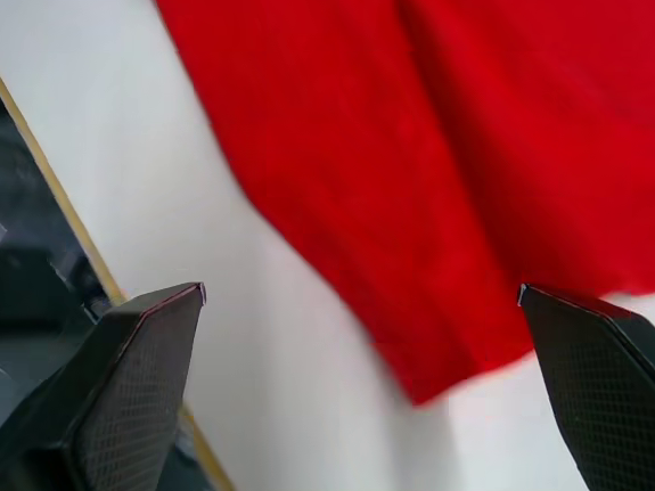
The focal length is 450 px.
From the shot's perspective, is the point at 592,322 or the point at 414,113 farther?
the point at 414,113

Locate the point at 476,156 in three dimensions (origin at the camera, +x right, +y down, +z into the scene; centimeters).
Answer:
(5.6, -3.4, 16.7)

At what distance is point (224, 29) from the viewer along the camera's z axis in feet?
0.65

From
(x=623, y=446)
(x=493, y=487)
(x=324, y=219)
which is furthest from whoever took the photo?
(x=324, y=219)

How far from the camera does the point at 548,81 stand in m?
0.18

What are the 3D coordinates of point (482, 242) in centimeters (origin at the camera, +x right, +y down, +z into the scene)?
(5.5, -0.1, 15.8)

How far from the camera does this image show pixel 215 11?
201mm

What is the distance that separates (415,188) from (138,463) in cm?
12.8

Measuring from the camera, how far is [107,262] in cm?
15.7

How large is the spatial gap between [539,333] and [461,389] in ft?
0.15

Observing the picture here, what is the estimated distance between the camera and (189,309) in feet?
0.31

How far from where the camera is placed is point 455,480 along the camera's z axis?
0.405 feet

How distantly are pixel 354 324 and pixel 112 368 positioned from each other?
92 mm

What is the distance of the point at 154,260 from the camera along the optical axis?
6.17 inches

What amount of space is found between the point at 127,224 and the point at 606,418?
15.4cm

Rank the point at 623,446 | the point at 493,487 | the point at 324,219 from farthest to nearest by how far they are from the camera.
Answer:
the point at 324,219, the point at 493,487, the point at 623,446

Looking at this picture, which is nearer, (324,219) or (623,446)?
(623,446)

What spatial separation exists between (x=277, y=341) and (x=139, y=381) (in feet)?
0.24

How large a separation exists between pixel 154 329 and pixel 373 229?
0.320 ft

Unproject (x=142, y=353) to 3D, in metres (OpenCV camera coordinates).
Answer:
(-0.029, 0.017, 0.071)

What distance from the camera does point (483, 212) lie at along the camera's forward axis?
6.32 inches

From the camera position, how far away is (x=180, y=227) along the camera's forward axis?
16.0 cm

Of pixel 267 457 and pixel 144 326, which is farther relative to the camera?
pixel 267 457
